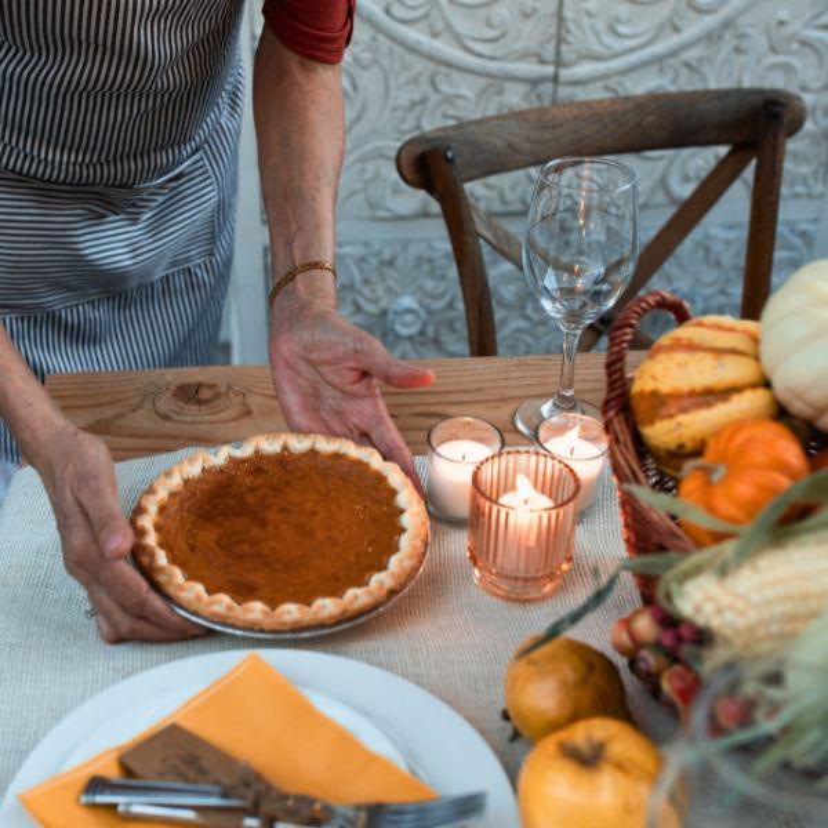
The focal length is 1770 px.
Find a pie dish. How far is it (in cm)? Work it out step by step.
Pixel: (282, 533)
Edges: (135, 538), (425, 527)
Size in the image = √((425 - 135)² + (538 - 527)²) = 290 px
Physical size ≈ 22.7 cm
Depth = focal length × physical size / size in the image = 1770 × 22.7 / 290 = 138.5 cm
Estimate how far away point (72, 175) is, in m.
1.756
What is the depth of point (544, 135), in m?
2.012
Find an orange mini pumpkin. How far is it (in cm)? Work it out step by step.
Pixel: (741, 474)
Edges: (682, 525), (791, 431)
Size in the image = √((791 - 682)² + (525 - 431)²) = 144 px
Physical size ≈ 9.3 cm
Depth = focal length × physical size / size in the image = 1770 × 9.3 / 144 = 114.3 cm
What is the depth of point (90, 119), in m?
1.717
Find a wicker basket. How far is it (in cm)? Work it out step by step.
Pixel: (629, 442)
Edges: (632, 301), (646, 599)
Size in the image = √((646 - 632)² + (599 - 301)²) = 298 px
Physical size ≈ 20.9 cm
Depth = focal length × physical size / size in the image = 1770 × 20.9 / 298 = 124.1 cm
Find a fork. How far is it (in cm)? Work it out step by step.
Pixel: (409, 813)
Edges: (324, 823), (485, 805)
Size in the image = √((485 - 324)² + (823 - 805)²) = 162 px
Physical size ≈ 10.0 cm
Depth = focal length × physical size / size in the image = 1770 × 10.0 / 162 = 109.3 cm
